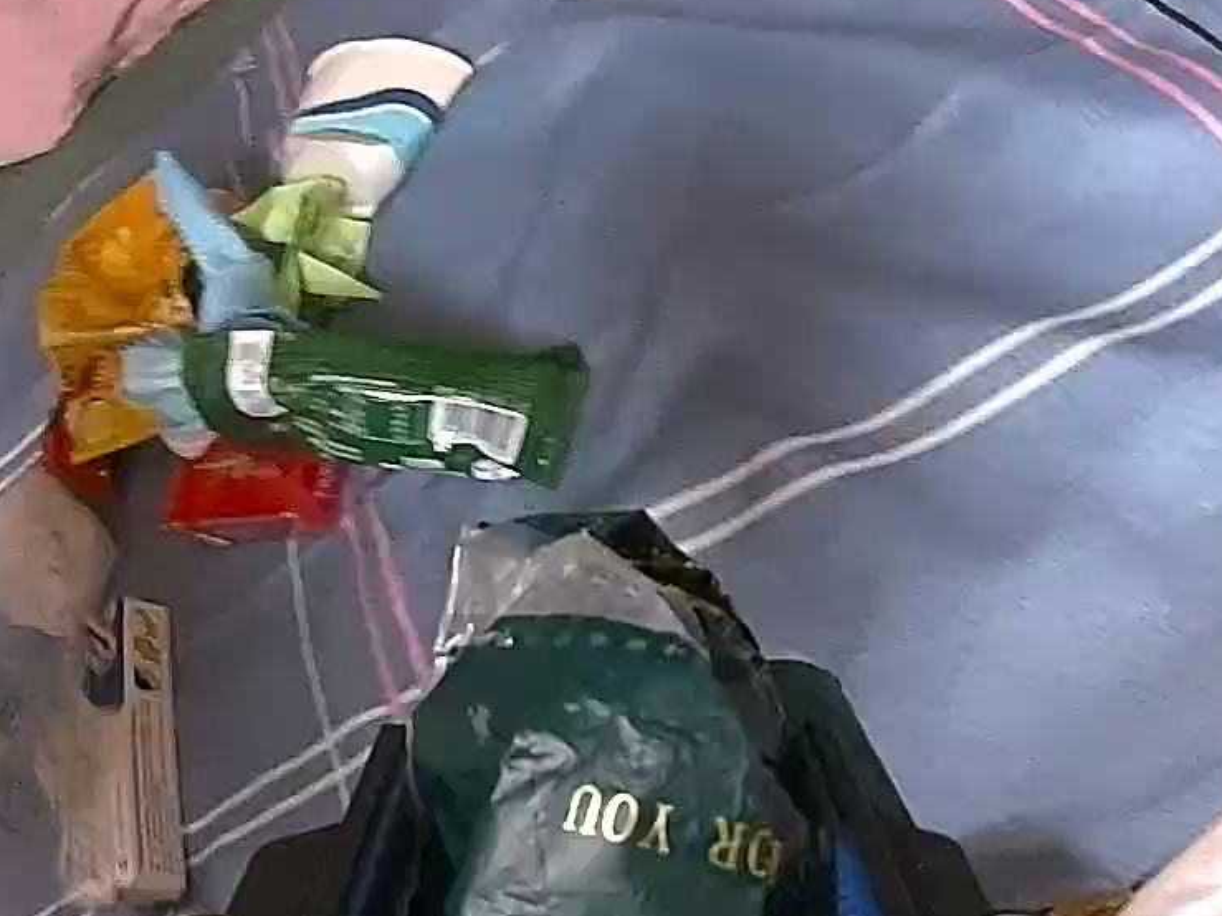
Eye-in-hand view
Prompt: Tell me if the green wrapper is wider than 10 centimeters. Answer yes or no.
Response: no

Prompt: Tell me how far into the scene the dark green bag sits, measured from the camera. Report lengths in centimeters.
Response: 9.7 centimeters

